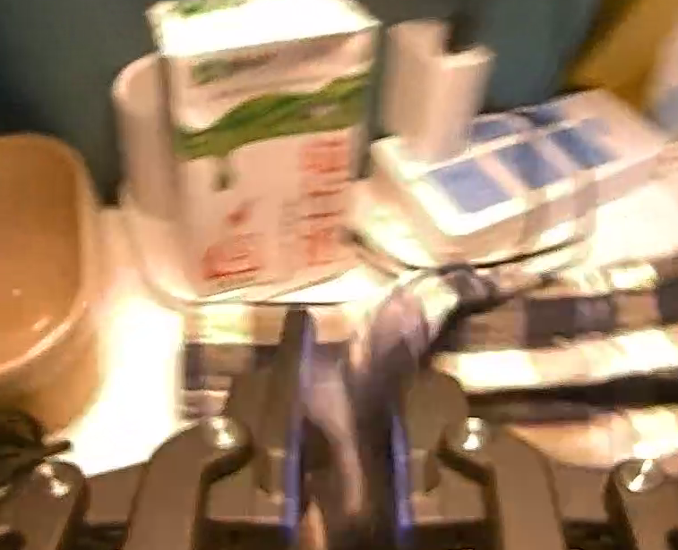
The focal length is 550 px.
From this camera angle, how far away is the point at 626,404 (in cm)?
20.4

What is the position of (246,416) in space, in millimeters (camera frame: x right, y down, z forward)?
(-15, 24, 90)

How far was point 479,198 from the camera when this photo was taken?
24.9 centimetres

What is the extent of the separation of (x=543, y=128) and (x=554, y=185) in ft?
0.15

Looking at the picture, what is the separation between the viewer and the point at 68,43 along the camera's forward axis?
0.18 meters

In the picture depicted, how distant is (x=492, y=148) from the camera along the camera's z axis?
273mm

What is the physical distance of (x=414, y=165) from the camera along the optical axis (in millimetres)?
258

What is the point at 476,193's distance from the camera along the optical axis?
0.25 m

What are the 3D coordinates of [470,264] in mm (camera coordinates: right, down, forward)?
(58, -4, 239)

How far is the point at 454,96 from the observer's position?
0.23m

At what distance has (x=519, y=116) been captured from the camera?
293mm

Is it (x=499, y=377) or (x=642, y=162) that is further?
(x=642, y=162)

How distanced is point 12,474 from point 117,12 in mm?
168

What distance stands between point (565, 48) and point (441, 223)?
0.12 meters

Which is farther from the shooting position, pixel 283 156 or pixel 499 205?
pixel 499 205

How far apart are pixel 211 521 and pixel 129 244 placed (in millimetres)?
195

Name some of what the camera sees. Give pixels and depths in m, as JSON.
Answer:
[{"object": "green-and-white carton", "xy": [271, 134], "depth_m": 0.164}, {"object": "power strip", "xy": [513, 170], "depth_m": 0.263}]

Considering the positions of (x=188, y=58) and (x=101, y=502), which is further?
(x=188, y=58)
